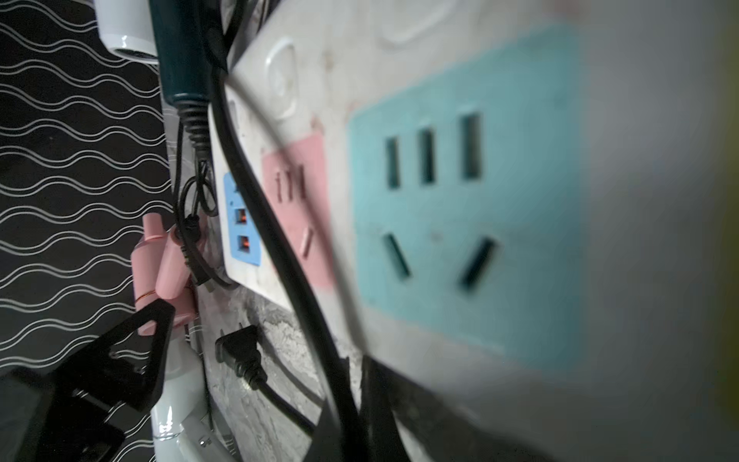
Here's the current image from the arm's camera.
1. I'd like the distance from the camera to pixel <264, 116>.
approx. 7.6 centimeters
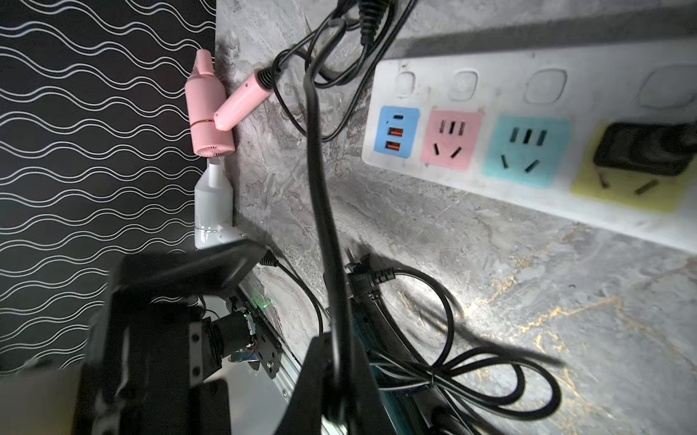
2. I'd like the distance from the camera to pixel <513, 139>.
approx. 14.0 centimeters
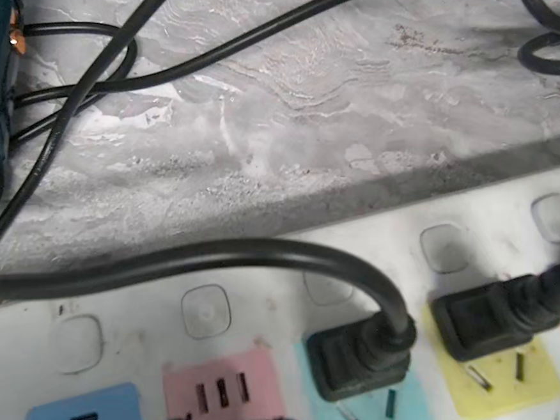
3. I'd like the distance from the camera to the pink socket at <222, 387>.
approx. 13.1 centimeters
